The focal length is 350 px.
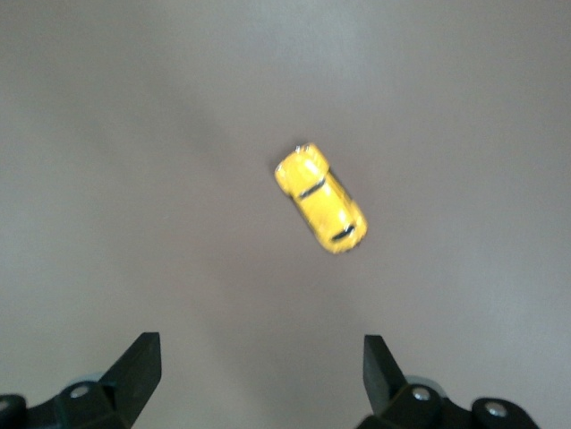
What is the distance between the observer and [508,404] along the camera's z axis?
0.095 meters

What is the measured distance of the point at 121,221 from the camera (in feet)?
1.161

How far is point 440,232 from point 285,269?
6.17 inches

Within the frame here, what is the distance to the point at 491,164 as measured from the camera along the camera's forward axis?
320mm

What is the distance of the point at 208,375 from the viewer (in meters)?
0.375

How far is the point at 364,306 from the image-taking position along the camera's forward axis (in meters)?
0.351

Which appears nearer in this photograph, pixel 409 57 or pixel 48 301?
pixel 409 57

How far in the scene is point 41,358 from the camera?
1.261 feet

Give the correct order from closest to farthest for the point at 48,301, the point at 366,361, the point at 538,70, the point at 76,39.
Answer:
the point at 366,361, the point at 538,70, the point at 76,39, the point at 48,301

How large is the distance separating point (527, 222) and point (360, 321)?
18.7 centimetres

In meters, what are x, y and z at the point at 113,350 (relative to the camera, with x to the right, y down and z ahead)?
(-0.189, 0.149, 0.377)

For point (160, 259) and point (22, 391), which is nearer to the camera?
point (160, 259)

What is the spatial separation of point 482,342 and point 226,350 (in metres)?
0.265

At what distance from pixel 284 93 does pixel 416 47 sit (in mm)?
126

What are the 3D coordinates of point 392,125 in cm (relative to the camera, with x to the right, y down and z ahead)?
(10.0, -8.3, 32.2)

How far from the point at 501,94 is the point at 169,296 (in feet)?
1.233

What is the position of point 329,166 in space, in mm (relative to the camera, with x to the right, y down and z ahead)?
(42, -46, 332)

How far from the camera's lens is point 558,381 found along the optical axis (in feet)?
1.147

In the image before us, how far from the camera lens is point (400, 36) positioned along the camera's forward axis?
0.308 meters

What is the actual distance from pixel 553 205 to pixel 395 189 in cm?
14.9

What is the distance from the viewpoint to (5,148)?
350 mm

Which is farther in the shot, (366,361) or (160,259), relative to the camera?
(160,259)

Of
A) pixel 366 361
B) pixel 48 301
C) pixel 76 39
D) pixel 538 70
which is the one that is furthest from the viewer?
pixel 48 301
